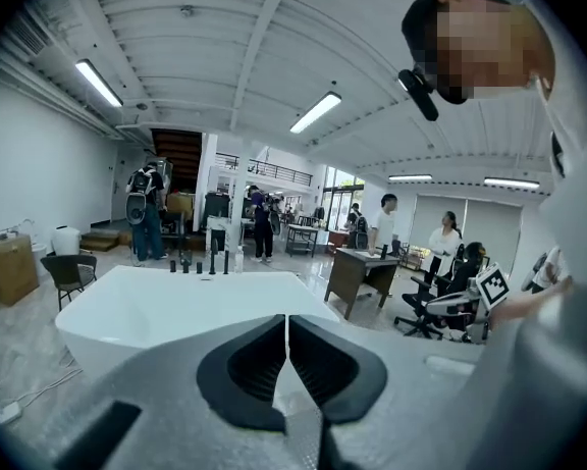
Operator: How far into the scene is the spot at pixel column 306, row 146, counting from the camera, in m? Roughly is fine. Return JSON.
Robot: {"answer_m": 3.58}
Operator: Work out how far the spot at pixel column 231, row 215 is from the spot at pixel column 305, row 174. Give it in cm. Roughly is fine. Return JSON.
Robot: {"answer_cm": 358}
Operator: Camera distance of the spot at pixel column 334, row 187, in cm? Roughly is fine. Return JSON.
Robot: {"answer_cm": 549}
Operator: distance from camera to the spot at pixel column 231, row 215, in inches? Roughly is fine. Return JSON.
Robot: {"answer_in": 126}
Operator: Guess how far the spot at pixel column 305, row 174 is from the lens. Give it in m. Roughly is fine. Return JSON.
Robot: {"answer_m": 5.67}
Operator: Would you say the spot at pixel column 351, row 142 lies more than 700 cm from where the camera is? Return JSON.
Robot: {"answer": false}
